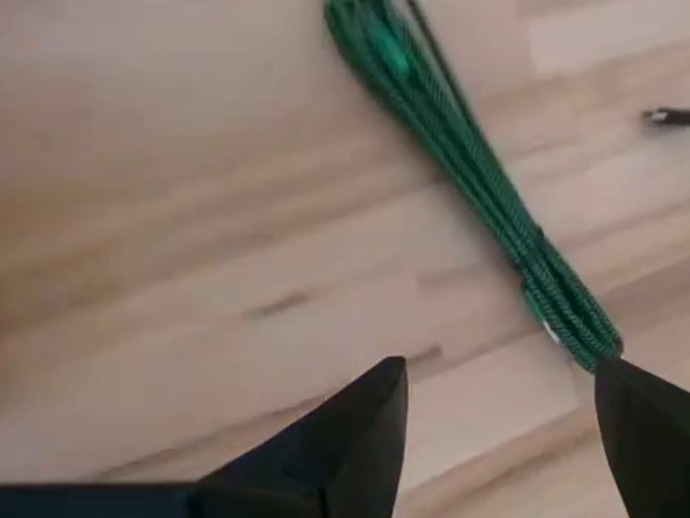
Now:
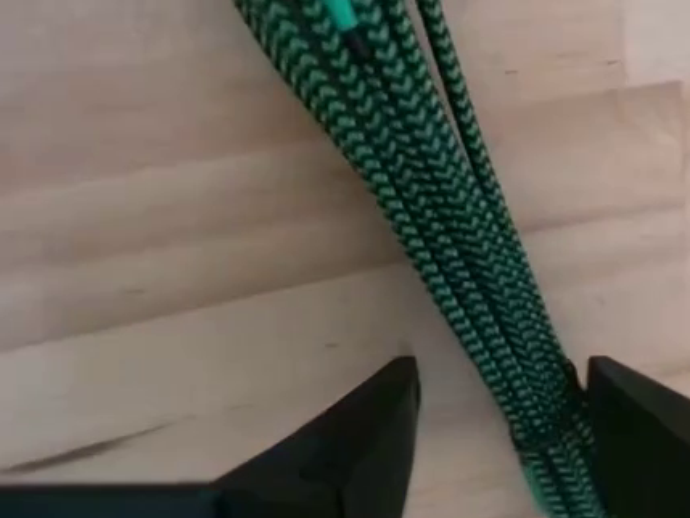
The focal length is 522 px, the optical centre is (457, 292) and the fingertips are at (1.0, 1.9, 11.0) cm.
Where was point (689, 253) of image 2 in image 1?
[588, 166]
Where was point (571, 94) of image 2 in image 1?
[510, 87]
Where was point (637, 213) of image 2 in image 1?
[556, 146]
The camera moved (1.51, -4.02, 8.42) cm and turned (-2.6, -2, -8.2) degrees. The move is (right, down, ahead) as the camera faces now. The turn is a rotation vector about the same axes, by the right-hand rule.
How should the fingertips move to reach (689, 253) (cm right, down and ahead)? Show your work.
Match in image 1: (588, 166)
Lens distortion: small
Without the rotation = (588, 166) rotated by (2.6, 2, 8.2) degrees = (628, 161)
Shift in y = 161 − 253 = -92 px
Pixels from centre = 161 − 292 = -131 px
Depth = (focal length × move down − pixels from centre × move ahead) / shift = (522 × (-4.02) − (-131) × 8.42) / (-92) = (-2098.44 − (-1103.02)) / (-92) = -995.42 / (-92) = 10.8 cm
Right of the camera = (x − centre x) × depth / focal length = (689 − 457) × 10.8 / 522 = 4.8 cm
Down from the camera = (y − centre y) × depth / focal length = (253 − 292) × 10.8 / 522 = -0.8 cm
From the fingertips = (right, down, depth) − fingertips = (4.8, -0.8, 10.8) − (1.0, 1.9, 11.0) = (3.8, -2.7, -0.2) cm
Would the fingertips close on that exact spot? no
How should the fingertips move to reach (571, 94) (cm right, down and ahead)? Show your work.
Match in image 1: (510, 87)
Lens distortion: small
Without the rotation = (510, 87) rotated by (2.6, 2, 8.2) degrees = (561, 69)
Shift in y = 69 − 94 = -25 px
Pixels from centre = 69 − 292 = -223 px
Depth = (focal length × move down − pixels from centre × move ahead) / shift = (522 × (-4.02) − (-223) × 8.42) / (-25) = (-2098.44 − (-1877.66)) / (-25) = -220.78 / (-25) = 8.8 cm
Right of the camera = (x − centre x) × depth / focal length = (571 − 457) × 8.8 / 522 = 1.9 cm
Down from the camera = (y − centre y) × depth / focal length = (94 − 292) × 8.8 / 522 = -3.3 cm
From the fingertips = (right, down, depth) − fingertips = (1.9, -3.3, 8.8) − (1.0, 1.9, 11.0) = (0.9, -5.2, -2.2) cm
Would the fingertips close on that exact spot? no
